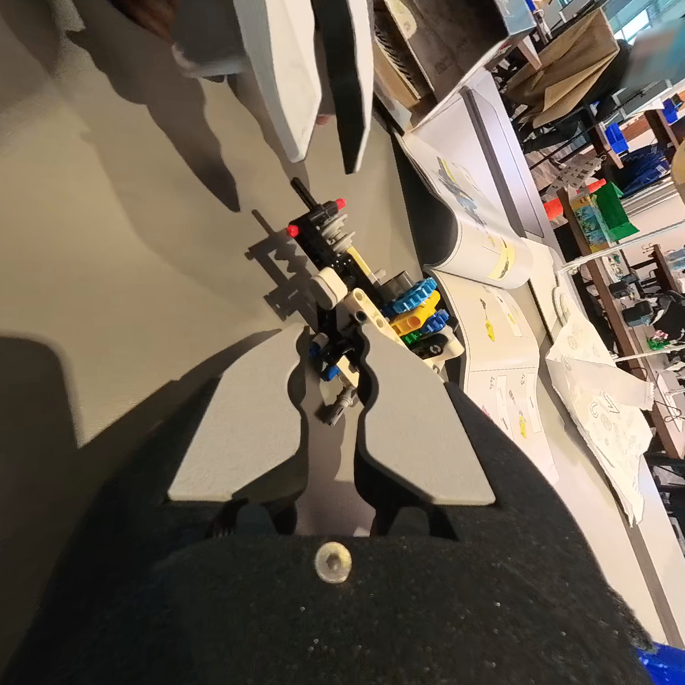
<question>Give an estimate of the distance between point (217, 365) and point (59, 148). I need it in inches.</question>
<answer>Just about 4.2in.</answer>
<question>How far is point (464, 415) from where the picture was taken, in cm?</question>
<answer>Estimated at 8.4cm.</answer>
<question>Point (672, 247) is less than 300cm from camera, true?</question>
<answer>Nope.</answer>
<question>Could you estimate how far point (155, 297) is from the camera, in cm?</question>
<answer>It's 12.5cm away.</answer>
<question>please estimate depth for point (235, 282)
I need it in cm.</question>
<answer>It's about 15.0cm away.</answer>
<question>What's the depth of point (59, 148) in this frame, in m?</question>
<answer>0.121m, roughly.</answer>
